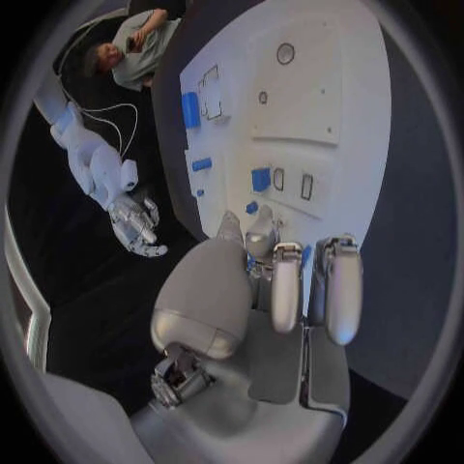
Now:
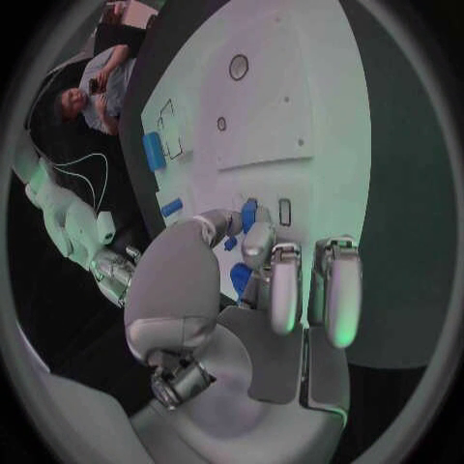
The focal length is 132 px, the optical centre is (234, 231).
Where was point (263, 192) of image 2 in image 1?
[290, 165]
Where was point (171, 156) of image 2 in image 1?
[209, 116]
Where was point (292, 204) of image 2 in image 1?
[314, 181]
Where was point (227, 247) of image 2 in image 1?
[248, 210]
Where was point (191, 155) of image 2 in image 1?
[229, 119]
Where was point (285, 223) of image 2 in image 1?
[305, 197]
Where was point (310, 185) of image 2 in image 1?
[332, 168]
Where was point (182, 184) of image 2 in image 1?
[214, 144]
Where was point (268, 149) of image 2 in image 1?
[301, 128]
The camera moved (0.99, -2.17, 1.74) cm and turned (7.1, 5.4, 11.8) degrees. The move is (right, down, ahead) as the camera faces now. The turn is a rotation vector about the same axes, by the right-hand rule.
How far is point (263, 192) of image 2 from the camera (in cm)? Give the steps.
Match in image 1: (290, 165)
Lens distortion: too large to triangulate
Depth by eye: about 13.2 cm
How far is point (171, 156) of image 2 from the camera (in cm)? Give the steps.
Match in image 1: (209, 116)
Lens distortion: too large to triangulate
Depth by eye: about 17.2 cm
